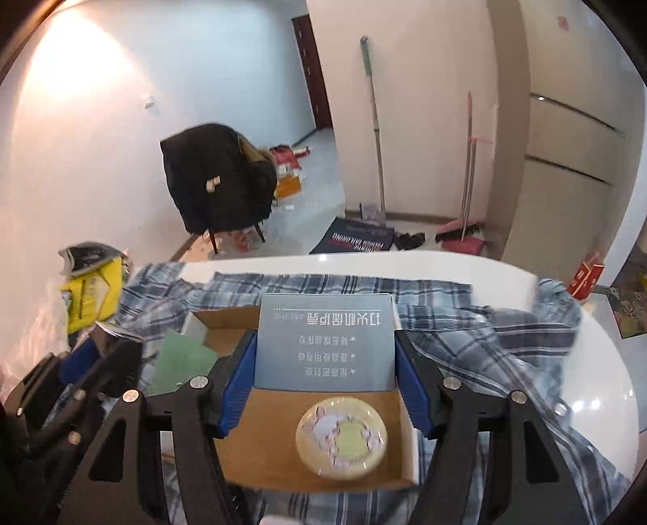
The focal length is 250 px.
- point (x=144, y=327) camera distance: 31 cm
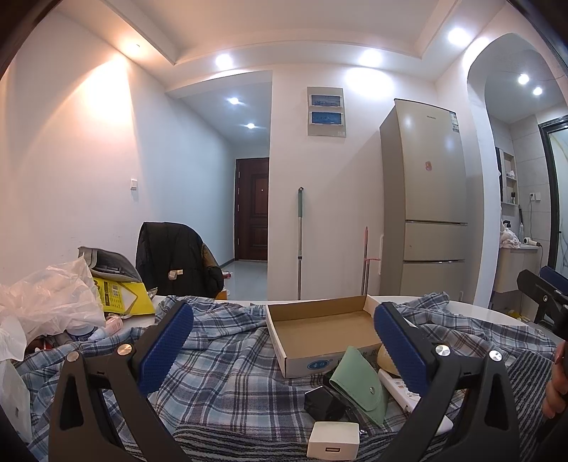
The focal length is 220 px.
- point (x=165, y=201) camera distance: 218 cm
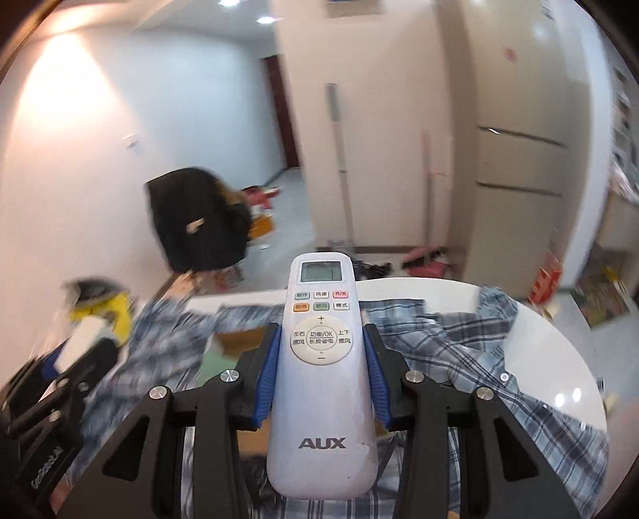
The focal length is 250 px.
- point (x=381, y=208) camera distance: 150 cm
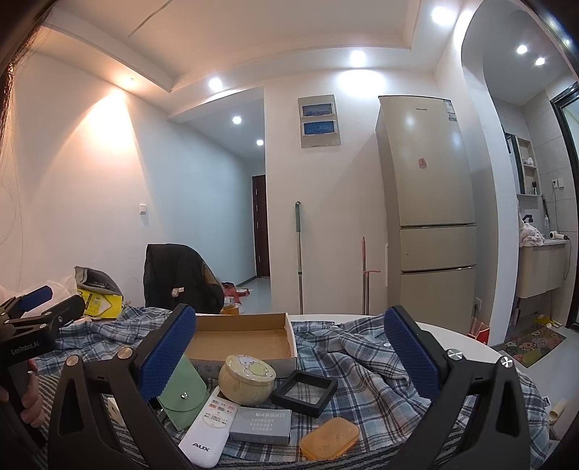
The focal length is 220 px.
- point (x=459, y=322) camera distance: 101 cm
